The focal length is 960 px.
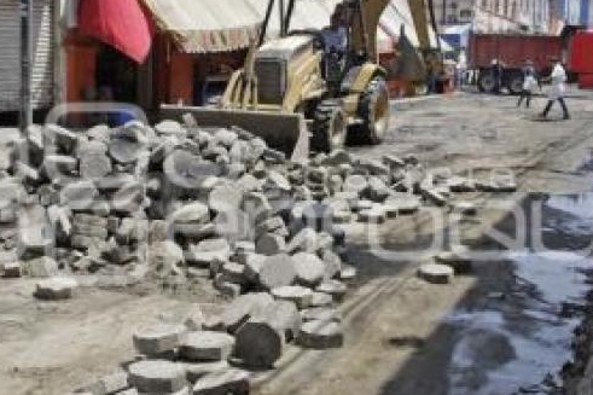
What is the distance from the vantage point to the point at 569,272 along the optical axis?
8347mm

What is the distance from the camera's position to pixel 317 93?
15960 mm

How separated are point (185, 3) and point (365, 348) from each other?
12.9 metres

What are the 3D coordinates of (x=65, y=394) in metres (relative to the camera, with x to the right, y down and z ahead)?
(-1.20, 1.03, 5.03)

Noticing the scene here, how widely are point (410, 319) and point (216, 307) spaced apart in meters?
1.42

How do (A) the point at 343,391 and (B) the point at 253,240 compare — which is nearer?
(A) the point at 343,391

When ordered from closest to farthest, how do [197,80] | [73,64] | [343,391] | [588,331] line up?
1. [343,391]
2. [588,331]
3. [73,64]
4. [197,80]

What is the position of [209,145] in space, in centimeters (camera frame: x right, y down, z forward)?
(-99, -59, 1092)

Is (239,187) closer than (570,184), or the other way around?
(239,187)

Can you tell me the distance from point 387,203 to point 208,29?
8083 millimetres

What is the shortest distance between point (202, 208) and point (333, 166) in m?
4.11

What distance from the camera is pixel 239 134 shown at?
12.2m

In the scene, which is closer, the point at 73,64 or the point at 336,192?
the point at 336,192

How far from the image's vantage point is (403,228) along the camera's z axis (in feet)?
33.3

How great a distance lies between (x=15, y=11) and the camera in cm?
1642

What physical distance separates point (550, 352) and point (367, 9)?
12431mm

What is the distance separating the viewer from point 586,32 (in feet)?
141

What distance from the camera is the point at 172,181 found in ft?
31.0

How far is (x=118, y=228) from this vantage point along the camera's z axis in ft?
27.6

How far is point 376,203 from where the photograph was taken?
437 inches

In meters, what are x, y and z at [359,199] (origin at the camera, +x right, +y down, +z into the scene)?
(0.73, 0.03, 11.20)

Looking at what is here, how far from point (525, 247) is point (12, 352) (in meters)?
5.21

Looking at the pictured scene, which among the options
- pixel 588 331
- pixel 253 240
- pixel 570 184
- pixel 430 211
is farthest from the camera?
pixel 570 184
